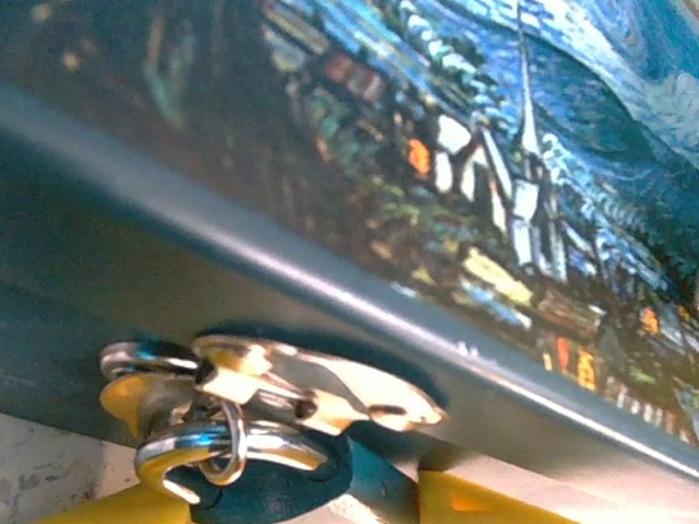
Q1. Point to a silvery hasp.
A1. [305, 387]

